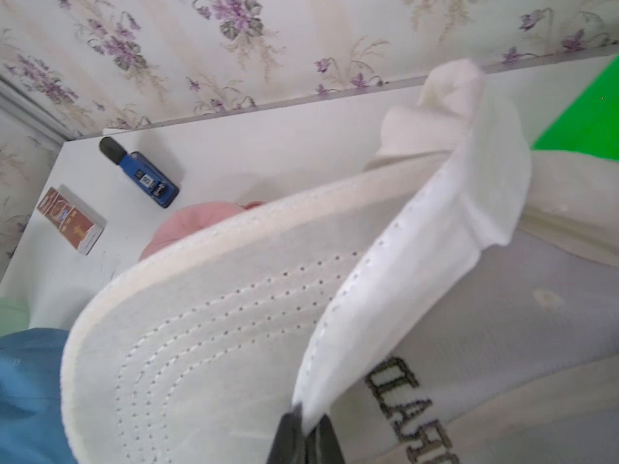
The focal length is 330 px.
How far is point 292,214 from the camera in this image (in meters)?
0.082

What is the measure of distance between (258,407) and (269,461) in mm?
27

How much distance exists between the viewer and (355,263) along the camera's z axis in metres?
0.087

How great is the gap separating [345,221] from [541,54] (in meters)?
0.424

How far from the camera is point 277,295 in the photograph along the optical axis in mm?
89

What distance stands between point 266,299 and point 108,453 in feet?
0.242

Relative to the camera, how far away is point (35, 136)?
2.224ft

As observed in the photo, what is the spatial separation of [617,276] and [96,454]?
206 mm

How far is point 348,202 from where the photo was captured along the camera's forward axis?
82mm

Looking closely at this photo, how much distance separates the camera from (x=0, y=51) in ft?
1.796

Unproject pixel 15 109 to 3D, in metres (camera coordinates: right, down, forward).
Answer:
(-0.578, -0.222, 0.629)

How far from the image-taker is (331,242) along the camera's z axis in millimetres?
85

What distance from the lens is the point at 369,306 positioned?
0.265 feet

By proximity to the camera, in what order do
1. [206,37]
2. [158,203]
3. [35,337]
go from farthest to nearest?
[158,203]
[206,37]
[35,337]

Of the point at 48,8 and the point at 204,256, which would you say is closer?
the point at 204,256

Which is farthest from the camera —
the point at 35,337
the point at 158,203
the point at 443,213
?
the point at 158,203

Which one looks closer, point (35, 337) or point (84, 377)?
point (84, 377)

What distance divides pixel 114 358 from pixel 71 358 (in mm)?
13

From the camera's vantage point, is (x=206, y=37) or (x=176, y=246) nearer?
(x=176, y=246)

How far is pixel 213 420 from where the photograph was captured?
0.101 m

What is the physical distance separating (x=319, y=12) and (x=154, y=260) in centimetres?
39.4

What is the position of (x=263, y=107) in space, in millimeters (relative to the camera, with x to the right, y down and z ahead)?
(-72, -179, 514)

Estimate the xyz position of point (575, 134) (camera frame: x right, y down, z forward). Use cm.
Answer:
(17.4, -5.9, 22.3)
